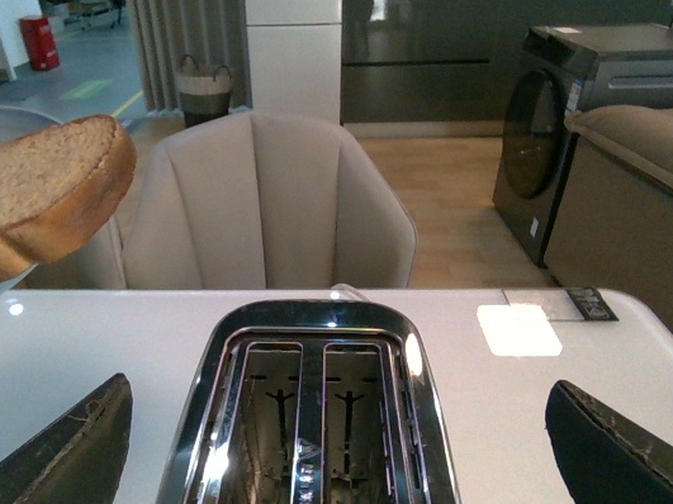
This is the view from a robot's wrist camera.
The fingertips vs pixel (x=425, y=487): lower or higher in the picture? higher
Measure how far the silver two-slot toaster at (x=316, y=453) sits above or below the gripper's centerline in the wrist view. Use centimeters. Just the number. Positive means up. -14.0
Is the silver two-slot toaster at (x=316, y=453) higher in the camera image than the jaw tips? no
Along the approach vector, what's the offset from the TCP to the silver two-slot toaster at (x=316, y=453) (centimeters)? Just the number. 10.8
